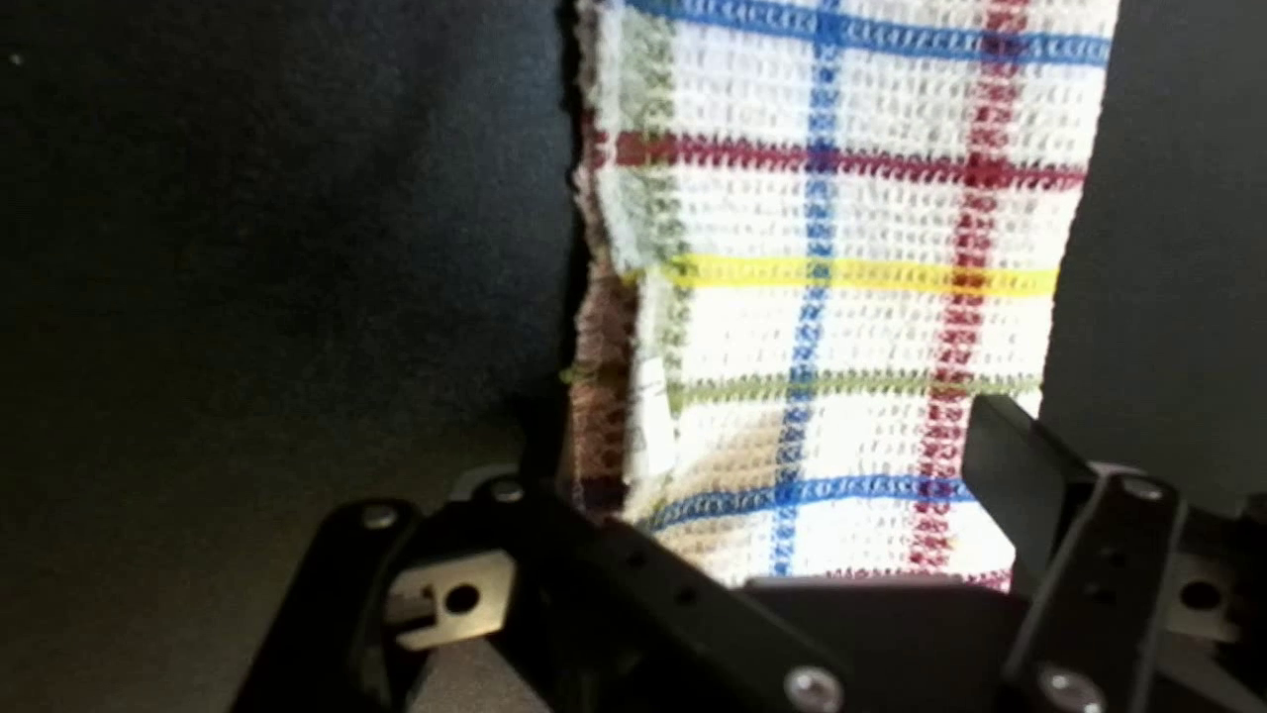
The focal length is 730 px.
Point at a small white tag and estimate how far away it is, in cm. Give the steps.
Pixel: (649, 421)
Edges: (650, 476), (654, 356)
Apparent span = sqrt((654 - 650)^2 + (476 - 356)^2) = 120 px
Real span ≈ 2.7 cm
Distance from the camera = focal length * real span / apparent span = 730 * 2.7 / 120 = 16.4 cm
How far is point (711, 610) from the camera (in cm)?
8.3
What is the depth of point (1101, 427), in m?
0.24
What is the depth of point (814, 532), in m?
0.19
